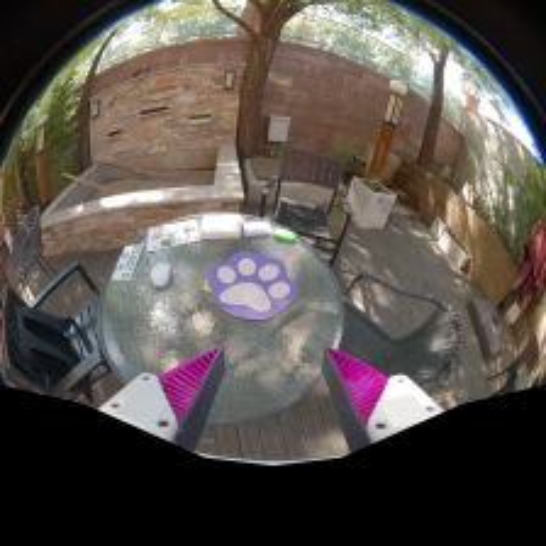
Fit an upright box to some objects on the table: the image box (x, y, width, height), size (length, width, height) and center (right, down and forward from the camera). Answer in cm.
white computer mouse: [151, 263, 20, 25], [7.4, 6.0, 3.5], [-34.2, 0.9, 59.4] cm

